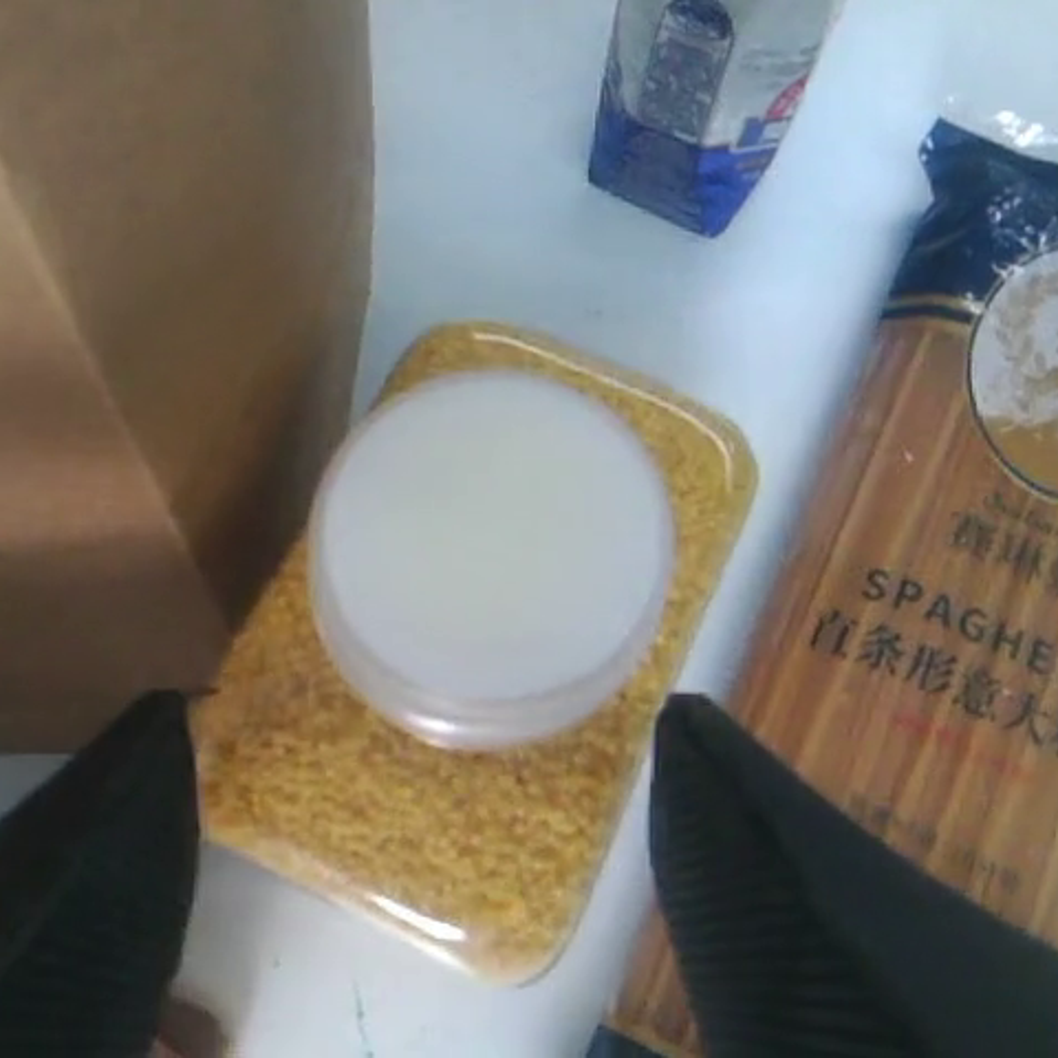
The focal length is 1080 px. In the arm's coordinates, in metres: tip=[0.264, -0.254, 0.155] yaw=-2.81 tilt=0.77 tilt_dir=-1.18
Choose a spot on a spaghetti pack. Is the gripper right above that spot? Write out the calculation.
Spaghetti pack: at (968, 620)
Spot straight below the gripper: (432, 780)
Error right in the picture ≈ 0.112 m
Error up in the picture ≈ 0.049 m
Picture right, in the arm's axes = (cos(yaw), sin(yaw)) = (cos(-2.81), sin(-2.81)) = (-0.946, -0.326)
Picture up, in the arm's axes = (-sin(yaw), cos(yaw)) = (0.326, -0.946)
Move = error right * picture right + error up * picture up = 0.112 * (-0.946, -0.326) + 0.049 * (0.326, -0.946) = (-0.090, -0.083) m
Target = tip + move = (0.264, -0.254) + (-0.090, -0.083) = (0.174, -0.337) m
Distance to move = sqrt((-0.090)^2 + (-0.083)^2) = 0.122 m
Lined up (within 0.02 m)? 0.122 >= 0.02, so no
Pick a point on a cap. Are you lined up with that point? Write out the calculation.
Cap: at (494, 554)
Spot straight below the gripper: (432, 780)
Error right in the picture ≈ 0.007 m
Error up in the picture ≈ 0.021 m
Picture right, in the arm's axes = (cos(yaw), sin(yaw)) = (cos(-2.81), sin(-2.81)) = (-0.946, -0.326)
Picture up, in the arm's axes = (-sin(yaw), cos(yaw)) = (0.326, -0.946)
Move = error right * picture right + error up * picture up = 0.007 * (-0.946, -0.326) + 0.021 * (0.326, -0.946) = (0.000, -0.022) m
Target = tip + move = (0.264, -0.254) + (0.000, -0.022) = (0.264, -0.276) m
Distance to move = sqrt(0.000^2 + (-0.022)^2) = 0.022 m
Lined up (within 0.02 m)? 0.022 >= 0.02, so no
